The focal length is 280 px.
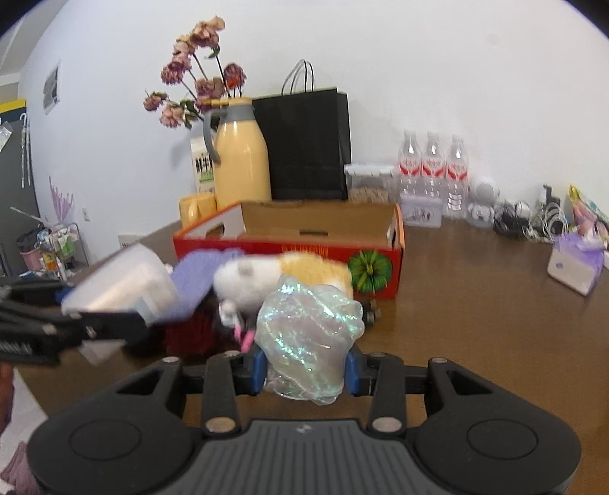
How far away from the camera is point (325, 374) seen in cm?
11.7

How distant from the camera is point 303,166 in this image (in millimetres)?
685

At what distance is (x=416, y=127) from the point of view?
0.627 metres

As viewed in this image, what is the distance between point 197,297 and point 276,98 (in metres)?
0.612

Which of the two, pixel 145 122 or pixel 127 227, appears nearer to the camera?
pixel 145 122

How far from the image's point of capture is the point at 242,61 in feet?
2.283

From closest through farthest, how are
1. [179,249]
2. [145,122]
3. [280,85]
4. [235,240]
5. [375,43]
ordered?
[235,240]
[179,249]
[375,43]
[280,85]
[145,122]

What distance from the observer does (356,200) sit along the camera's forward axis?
0.651 meters

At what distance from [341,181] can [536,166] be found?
1.809 feet

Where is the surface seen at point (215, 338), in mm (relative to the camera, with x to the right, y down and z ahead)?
(-94, 67, 282)

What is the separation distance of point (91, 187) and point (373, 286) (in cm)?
172.3

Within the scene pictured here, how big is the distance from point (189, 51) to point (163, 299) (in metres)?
0.740

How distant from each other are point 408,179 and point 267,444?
711 millimetres

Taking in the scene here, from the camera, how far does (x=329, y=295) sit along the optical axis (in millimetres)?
125

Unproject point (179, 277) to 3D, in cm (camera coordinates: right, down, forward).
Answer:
(-15.6, 0.3, 32.7)

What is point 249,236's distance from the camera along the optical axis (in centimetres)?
58.4

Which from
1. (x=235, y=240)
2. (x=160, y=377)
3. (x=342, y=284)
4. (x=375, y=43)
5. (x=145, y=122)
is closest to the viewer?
(x=160, y=377)

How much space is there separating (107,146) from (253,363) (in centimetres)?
155.7

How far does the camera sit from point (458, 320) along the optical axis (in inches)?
11.65

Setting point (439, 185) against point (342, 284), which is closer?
point (342, 284)

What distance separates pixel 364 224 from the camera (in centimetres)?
53.1

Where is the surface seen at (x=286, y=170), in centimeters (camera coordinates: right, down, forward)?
(-4.9, -27.4, 71.0)

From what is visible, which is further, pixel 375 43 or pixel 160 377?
pixel 375 43
